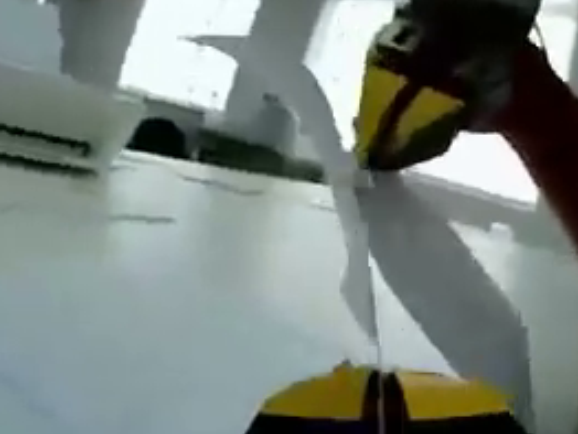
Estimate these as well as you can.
Judging by eye, point (36, 177) is 25.2 inches from the camera.
The depth of point (228, 113) is 140.6 inches.
The distance from the camera to point (206, 335) is 14.1 inches.
In the comparison between point (25, 225) and point (237, 426), the closer to the camera is point (237, 426).
Relative to the camera, point (78, 331) sits at a depth of 11.7 inches.
Looking through the camera, point (190, 131) is about 115.5 inches away.
Going straight from point (206, 335) to point (36, 177) covers 17.8 inches.
